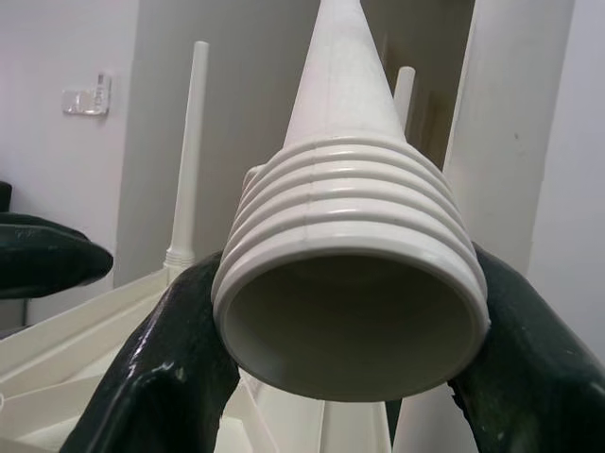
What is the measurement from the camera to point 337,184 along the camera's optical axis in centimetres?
6.1

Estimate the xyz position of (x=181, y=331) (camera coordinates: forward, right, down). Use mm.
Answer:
(61, -20, 18)

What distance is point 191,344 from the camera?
0.197 feet

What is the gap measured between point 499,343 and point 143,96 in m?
0.978

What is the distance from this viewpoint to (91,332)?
0.412 metres

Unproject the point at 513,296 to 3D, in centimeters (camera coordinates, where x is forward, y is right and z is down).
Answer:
(6.4, 3.5, 1.3)

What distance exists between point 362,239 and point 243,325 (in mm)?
30

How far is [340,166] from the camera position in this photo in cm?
6.3

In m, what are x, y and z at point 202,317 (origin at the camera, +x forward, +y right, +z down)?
(0.064, -0.017, 0.016)

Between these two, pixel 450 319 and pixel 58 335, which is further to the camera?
pixel 58 335

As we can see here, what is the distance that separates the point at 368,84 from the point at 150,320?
0.240 feet

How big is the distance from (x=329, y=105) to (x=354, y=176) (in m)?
0.030

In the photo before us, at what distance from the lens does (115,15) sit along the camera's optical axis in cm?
89.0

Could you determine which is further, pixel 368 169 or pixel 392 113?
pixel 392 113

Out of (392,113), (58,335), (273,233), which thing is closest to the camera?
(273,233)

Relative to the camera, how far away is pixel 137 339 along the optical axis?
0.205 ft

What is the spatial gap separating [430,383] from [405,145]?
0.043 m

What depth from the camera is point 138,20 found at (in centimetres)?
87.0

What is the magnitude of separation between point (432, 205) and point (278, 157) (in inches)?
1.15

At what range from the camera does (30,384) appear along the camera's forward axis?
323 millimetres

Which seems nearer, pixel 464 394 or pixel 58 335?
pixel 464 394

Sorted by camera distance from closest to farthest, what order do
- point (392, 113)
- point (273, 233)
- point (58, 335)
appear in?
point (273, 233), point (392, 113), point (58, 335)

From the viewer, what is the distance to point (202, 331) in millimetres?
63
